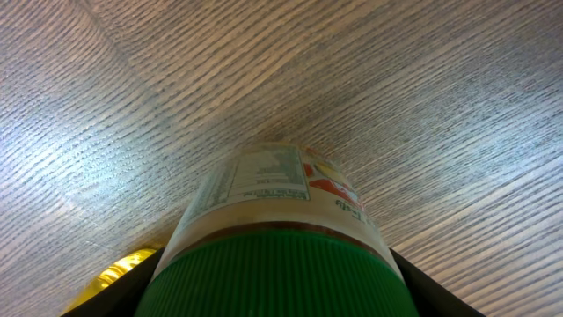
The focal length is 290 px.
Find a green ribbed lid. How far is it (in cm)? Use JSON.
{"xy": [284, 272], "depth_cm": 5.7}
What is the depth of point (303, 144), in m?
0.150
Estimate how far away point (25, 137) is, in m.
0.148
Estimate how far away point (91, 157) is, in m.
0.152
